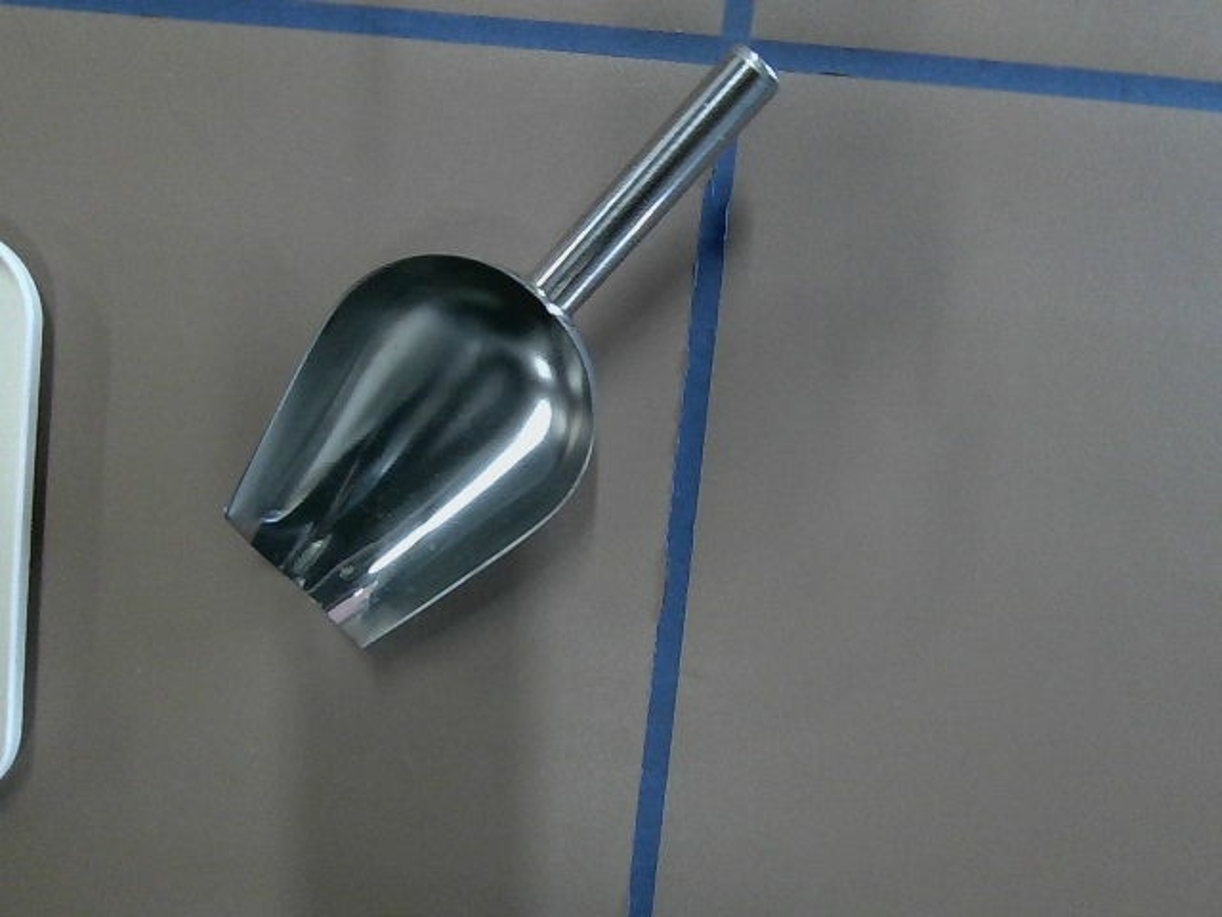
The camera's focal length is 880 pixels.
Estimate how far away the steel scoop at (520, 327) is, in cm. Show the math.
True size ≈ 21.8 cm
Edges: (291, 576), (764, 64)
Apparent size = sqrt((764 - 291)^2 + (576 - 64)^2) = 697 px
Distance = focal length * true size / apparent size = 880 * 21.8 / 697 = 27.5 cm
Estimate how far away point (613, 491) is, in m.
0.308
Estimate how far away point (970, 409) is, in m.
0.303
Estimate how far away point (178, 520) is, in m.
0.310
